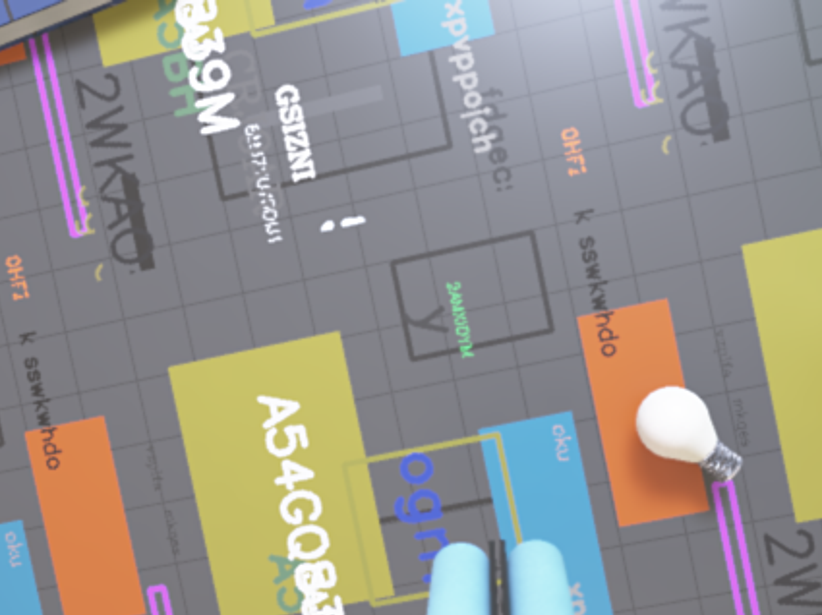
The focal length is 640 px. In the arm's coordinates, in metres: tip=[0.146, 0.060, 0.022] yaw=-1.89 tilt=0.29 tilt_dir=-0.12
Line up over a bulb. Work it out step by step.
Bulb: at (685, 432)
Going straight down, the gripper lands at: (511, 476)
Gap right in the picture ~ 0.060 m
Gap up in the picture ~ 0.019 m
Picture right, in the arm's axes = (cos(yaw), sin(yaw)) = (cos(-1.89), sin(-1.89)) = (-0.314, -0.949)
Picture up, in the arm's axes = (-sin(yaw), cos(yaw)) = (0.949, -0.314)
Move = gap right * picture right + gap up * picture up = 0.060 * (-0.314, -0.949) + 0.019 * (0.949, -0.314) = (-0.001, -0.063) m
New position = tip + move = (0.146, 0.060) + (-0.001, -0.063) = (0.145, -0.003) m
Length of the move = sqrt((-0.001)**2 + (-0.063)**2) = 0.063 m
Lined up already (within 0.02 m)? 0.063 >= 0.02, so no
